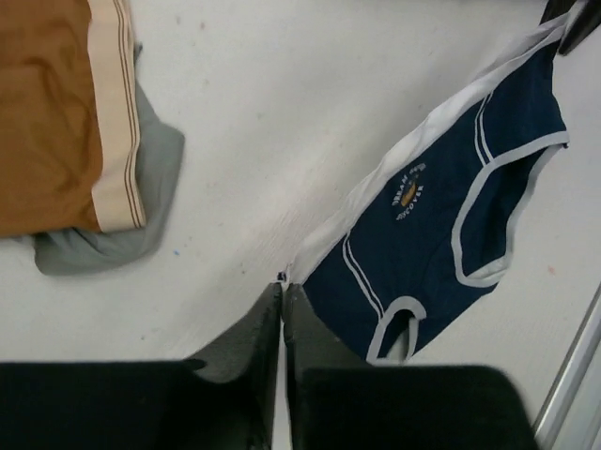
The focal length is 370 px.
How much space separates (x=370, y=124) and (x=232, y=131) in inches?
5.59

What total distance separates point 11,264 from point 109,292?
3.53 inches

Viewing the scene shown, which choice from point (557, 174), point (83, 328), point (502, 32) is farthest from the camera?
point (502, 32)

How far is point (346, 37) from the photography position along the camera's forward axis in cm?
40.5

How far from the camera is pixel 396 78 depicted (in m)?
0.398

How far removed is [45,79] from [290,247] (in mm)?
277

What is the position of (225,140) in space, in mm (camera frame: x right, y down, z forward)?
(-80, -88, 364)

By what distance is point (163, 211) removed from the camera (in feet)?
1.092

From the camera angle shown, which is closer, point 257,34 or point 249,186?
point 249,186

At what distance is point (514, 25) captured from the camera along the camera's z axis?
16.89 inches

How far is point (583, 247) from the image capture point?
367mm

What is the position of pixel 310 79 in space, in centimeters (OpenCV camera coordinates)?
(0.4, -15.9, 38.9)

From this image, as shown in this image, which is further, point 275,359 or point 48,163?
point 48,163

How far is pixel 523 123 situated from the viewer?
0.864 feet

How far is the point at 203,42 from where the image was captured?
0.389 m

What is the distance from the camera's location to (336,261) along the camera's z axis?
0.187 m

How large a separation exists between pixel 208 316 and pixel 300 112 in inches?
8.64

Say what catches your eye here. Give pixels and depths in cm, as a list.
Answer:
- grey garment [155, 187]: 33.6 cm
